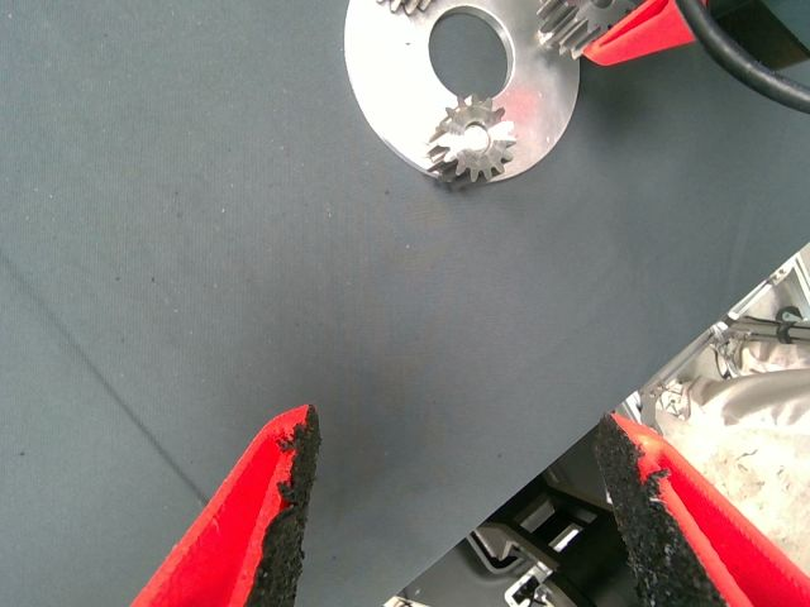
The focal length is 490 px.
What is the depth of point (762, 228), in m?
0.353
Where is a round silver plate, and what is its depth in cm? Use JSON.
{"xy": [400, 94], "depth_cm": 25.3}
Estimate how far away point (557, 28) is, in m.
0.257
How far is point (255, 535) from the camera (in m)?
0.069
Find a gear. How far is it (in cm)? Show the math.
Location: (473, 139)
Edge pixels: (432, 136), (515, 140)
Span in the image = sqrt((515 - 432)**2 + (140 - 136)**2) = 83 px
Real span ~ 4.2 cm
Distance = focal length * real span / span in the image = 490 * 4.2 / 83 = 24.8 cm
